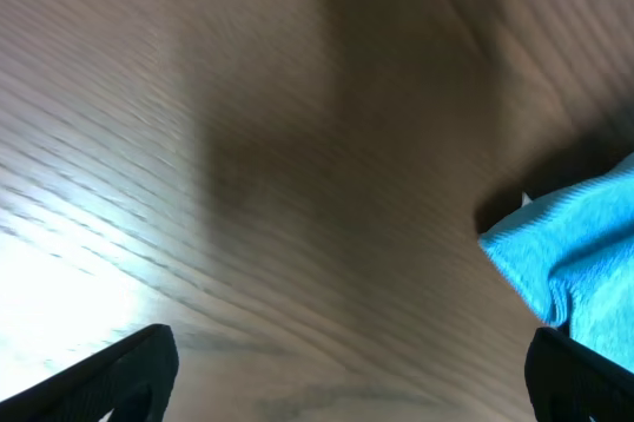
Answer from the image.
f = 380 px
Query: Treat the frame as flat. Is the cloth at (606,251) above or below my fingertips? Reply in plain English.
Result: The cloth at (606,251) appears above the fingertips in the frame.
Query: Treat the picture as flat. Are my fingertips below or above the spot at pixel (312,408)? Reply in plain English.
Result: The fingertips appear above the spot at pixel (312,408) in the picture.
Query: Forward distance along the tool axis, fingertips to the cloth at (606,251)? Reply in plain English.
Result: Depth-wise, along the approach, the cloth at (606,251) lies in front of the fingers by 0.140 m.
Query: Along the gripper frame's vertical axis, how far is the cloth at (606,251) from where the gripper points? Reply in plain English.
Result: The gripper's vertical error to the cloth at (606,251), expressed in its own frame, is 0.061 m down.
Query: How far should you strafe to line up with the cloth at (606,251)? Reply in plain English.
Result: Taken left-right from the claw, the cloth at (606,251) is located 0.168 m to the right.
